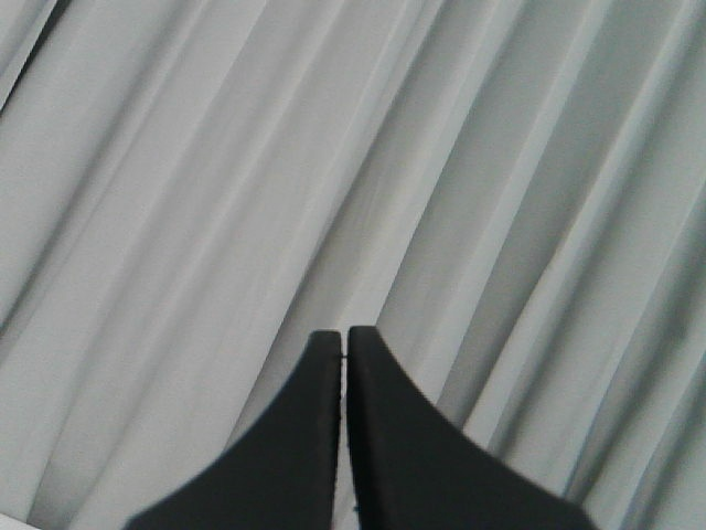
Q: i need the depth for pixel x=150, y=486
[centimeters] Digits only.
A: 60.0
Q: Pixel x=549, y=467 is how far from the camera? [centimeters] Digits only.
A: 68.6
Q: What's the camera depth reading for pixel x=344, y=49? [centimeters] Digits only.
A: 64.7
Q: Check whether the distance from the camera to pixel x=436, y=354 is below 80 cm. (yes/no)
A: yes
Q: At what distance from the camera does pixel x=349, y=263 appear? [centimeters] Digits only.
A: 65.7
